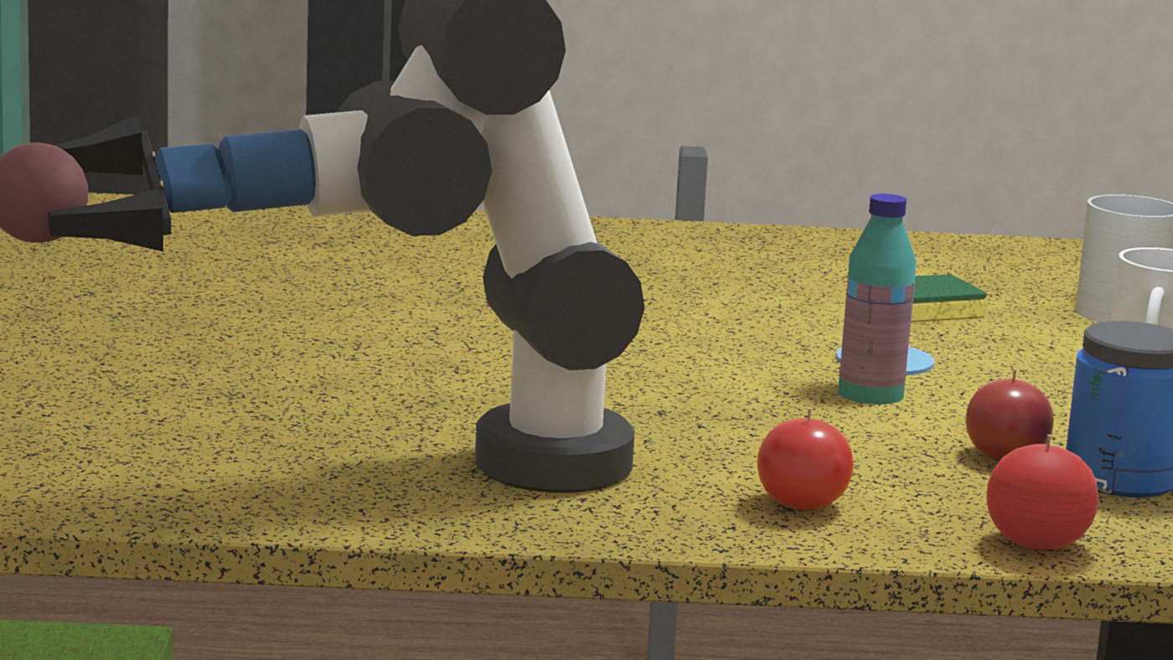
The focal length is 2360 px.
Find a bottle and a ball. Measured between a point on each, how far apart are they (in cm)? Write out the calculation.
Bottle: pixel (878, 306), depth ~ 193.0 cm
Ball: pixel (38, 189), depth ~ 153.6 cm
Gap in the image plane ~ 60.1 cm
Depth gap = 193.0 - 153.6 = 39.4 cm
Straight-line distance = sqrt(gap in the image plane**2 + depth gap**2) = sqrt(60.1**2 + 39.4**2) = 71.9 cm
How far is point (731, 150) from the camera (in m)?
4.900
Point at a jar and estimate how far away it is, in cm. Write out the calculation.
Pixel: (1124, 408)
Opposite edges: (1119, 321), (1119, 496)
Apparent span = 496 - 321 = 175 px
Actual span ~ 13.3 cm
Depth = focal length * actual span / apparent span = 2360 * 13.3 / 175 = 179.4 cm
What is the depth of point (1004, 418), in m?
1.799
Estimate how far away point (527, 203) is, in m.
1.664
